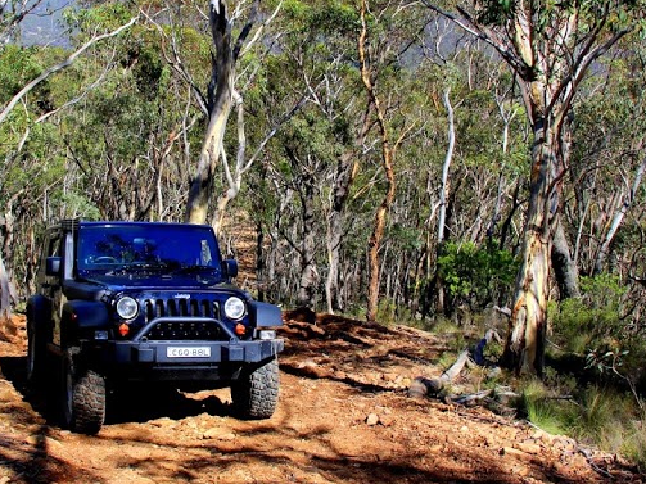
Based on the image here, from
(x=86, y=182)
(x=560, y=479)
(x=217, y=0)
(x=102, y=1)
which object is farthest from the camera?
(x=86, y=182)

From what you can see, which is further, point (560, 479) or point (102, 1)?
point (102, 1)

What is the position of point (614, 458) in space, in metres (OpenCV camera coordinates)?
(2.22, 1.66, 7.15)

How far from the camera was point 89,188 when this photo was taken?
1274 inches

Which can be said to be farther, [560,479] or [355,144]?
[355,144]

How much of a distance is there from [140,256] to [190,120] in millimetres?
21507

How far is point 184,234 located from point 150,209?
23.4m

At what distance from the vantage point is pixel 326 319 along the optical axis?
15054mm

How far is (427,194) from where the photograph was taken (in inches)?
1373

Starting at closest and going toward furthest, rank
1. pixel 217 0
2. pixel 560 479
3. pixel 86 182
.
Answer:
pixel 560 479, pixel 217 0, pixel 86 182

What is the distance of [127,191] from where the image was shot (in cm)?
3322

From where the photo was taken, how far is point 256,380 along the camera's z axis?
761cm

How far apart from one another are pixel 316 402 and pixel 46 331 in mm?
2736

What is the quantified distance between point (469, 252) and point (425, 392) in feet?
31.7

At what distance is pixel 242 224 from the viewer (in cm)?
5038

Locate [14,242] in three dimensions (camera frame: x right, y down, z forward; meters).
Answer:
(-12.83, 0.01, 36.03)

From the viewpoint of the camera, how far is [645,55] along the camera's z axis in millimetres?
24207

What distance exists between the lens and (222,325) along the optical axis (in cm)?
712

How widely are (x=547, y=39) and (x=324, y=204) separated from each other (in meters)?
21.7

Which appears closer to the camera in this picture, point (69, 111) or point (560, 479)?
point (560, 479)

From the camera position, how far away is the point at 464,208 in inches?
1410

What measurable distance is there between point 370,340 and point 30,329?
17.8 feet

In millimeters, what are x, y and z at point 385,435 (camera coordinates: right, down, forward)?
(525, 1656, 7755)
